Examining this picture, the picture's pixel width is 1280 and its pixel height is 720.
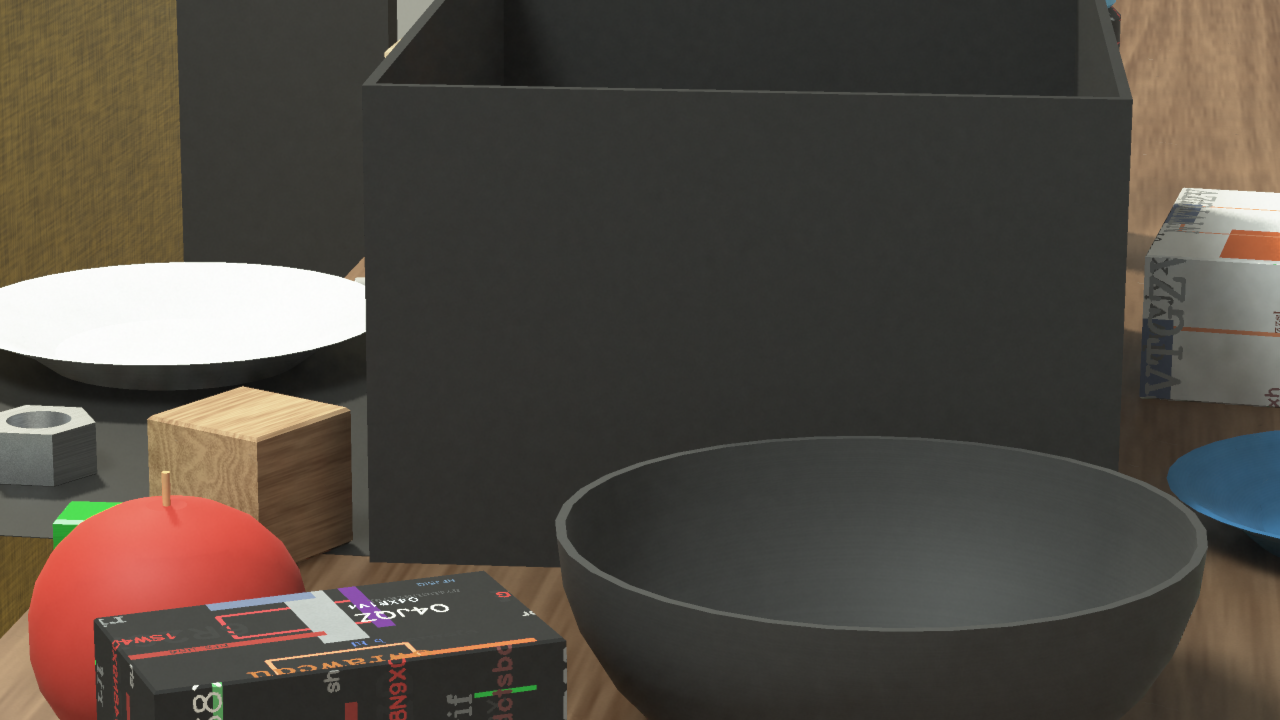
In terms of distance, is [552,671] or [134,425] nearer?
[552,671]

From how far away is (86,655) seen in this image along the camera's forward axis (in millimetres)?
1047

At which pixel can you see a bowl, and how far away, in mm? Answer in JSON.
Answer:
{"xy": [879, 569], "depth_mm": 1163}

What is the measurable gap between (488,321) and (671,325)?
6.3 cm

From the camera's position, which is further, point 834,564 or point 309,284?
point 309,284

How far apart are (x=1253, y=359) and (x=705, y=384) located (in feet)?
1.045

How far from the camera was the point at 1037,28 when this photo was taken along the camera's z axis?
1.585 m

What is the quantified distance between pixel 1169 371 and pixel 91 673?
22.82 inches

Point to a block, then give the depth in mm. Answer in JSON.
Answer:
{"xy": [262, 463], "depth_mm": 1245}

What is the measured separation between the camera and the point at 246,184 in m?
4.645

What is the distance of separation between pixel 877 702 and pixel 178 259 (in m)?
1.829

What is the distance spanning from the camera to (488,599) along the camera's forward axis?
1.006 metres

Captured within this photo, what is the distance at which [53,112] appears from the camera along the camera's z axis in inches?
95.80

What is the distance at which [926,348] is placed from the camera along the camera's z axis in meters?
1.238

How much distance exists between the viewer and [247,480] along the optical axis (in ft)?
4.092

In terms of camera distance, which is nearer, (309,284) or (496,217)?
(496,217)

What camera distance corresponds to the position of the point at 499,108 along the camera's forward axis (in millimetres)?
1229

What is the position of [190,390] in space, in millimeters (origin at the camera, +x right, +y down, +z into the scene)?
(-185, 13, 1493)

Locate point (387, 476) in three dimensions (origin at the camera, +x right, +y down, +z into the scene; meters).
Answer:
(-0.088, 0.041, 1.265)
